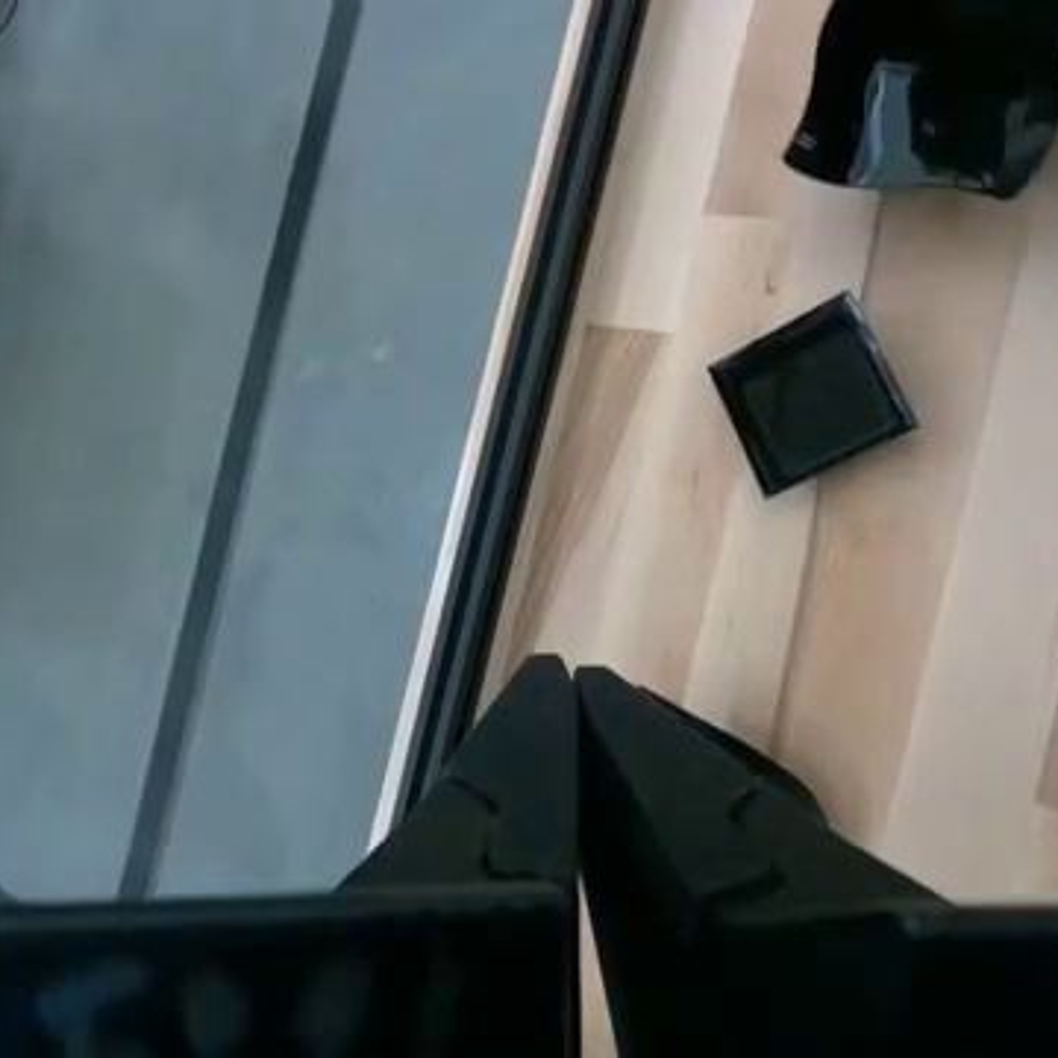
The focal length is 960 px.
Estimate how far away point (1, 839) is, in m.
2.04
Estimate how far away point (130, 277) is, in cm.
202.6
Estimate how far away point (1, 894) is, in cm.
201.1
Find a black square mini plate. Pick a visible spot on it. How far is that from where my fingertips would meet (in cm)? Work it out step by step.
Where the fingertips would meet: pixel (584, 704), depth ≈ 11.0 cm
Black square mini plate: pixel (812, 392), depth ≈ 37.6 cm
Forward = object depth - fingertip depth = 37.6 - 11.0 = 26.6 cm
Right of the fingertips ≈ 11.5 cm
Down from the fingertips ≈ -7.7 cm
Distance = √(forward² + right² + down²) = √(26.6² + 11.5² + (-7.7)²) = 30.0 cm
